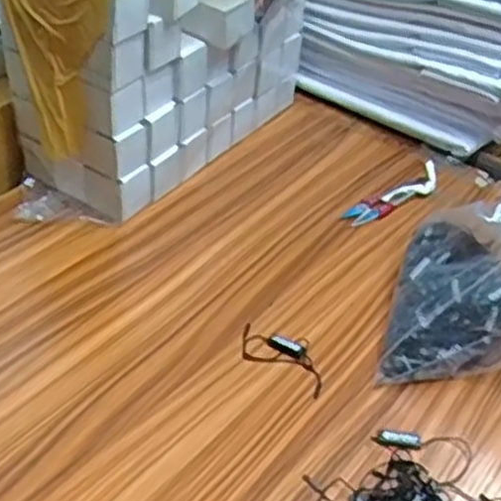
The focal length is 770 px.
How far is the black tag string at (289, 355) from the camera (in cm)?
55.9
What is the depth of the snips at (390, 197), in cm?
72.1
